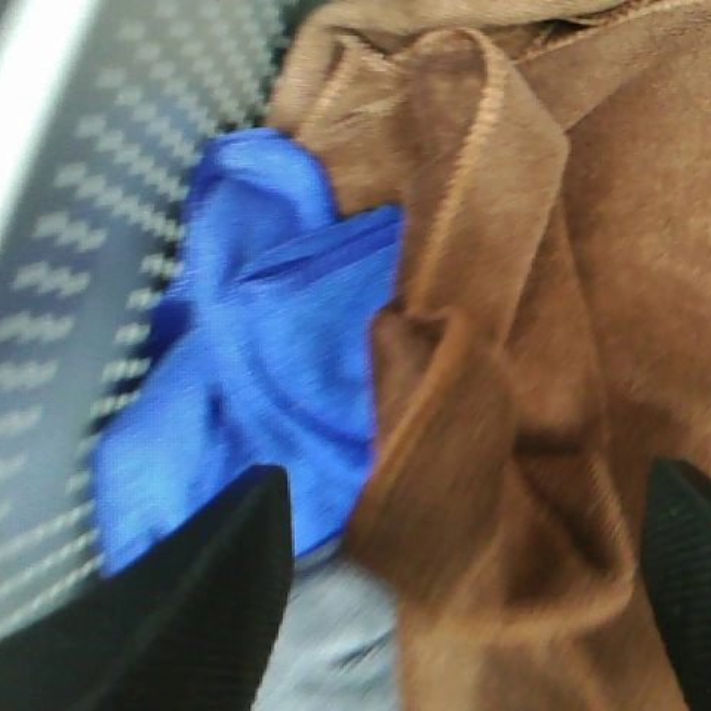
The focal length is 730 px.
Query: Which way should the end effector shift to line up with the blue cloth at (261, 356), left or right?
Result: Left.
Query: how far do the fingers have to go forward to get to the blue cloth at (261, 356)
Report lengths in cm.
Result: ~8.2 cm.
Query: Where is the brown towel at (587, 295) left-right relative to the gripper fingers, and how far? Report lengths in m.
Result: Right: 0.038 m.
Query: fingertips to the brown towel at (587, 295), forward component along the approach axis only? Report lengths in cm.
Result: ~10.6 cm.
